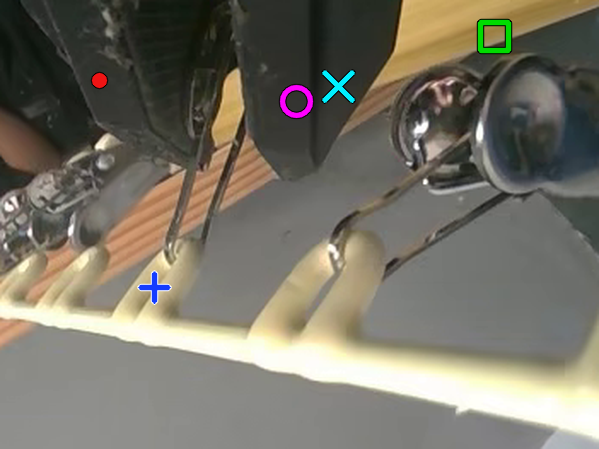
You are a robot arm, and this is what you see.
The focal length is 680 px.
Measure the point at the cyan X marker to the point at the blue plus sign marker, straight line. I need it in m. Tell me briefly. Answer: 0.058 m or so.
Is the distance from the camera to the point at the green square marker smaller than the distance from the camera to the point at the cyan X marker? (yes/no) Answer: no
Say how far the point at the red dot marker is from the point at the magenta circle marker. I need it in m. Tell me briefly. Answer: It comes to 0.022 m.
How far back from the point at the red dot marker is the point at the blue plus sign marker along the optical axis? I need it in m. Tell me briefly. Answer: Looks like 0.043 m.
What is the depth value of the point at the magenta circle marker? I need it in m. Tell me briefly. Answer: Roughly 0.072 m from the viewpoint.
